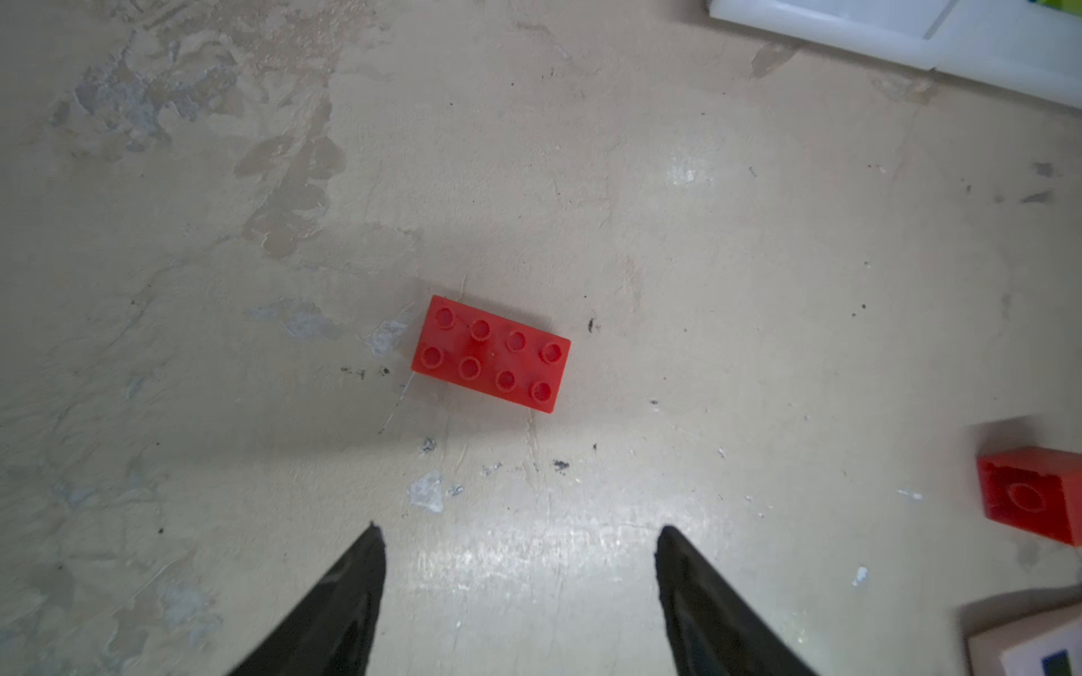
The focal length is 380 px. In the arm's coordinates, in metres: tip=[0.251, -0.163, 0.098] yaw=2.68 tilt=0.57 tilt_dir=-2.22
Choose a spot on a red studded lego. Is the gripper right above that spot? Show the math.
Red studded lego: pixel (479, 350)
Spot straight below the gripper: (495, 460)
Offset right in the image: about -0.008 m
Offset up in the image: about 0.048 m
Image right, in the arm's axes = (cos(yaw), sin(yaw)) = (cos(2.68), sin(2.68)) = (-0.895, 0.445)
Image up, in the arm's axes = (-sin(yaw), cos(yaw)) = (-0.445, -0.895)
Move = offset right * image right + offset up * image up = -0.008 * (-0.895, 0.445) + 0.048 * (-0.445, -0.895) = (-0.014, -0.047) m
New position = tip + move = (0.251, -0.163) + (-0.014, -0.047) = (0.237, -0.210) m
Distance to move = sqrt((-0.014)^2 + (-0.047)^2) = 0.049 m
Lined up (within 0.02 m)? 0.049 >= 0.02, so no
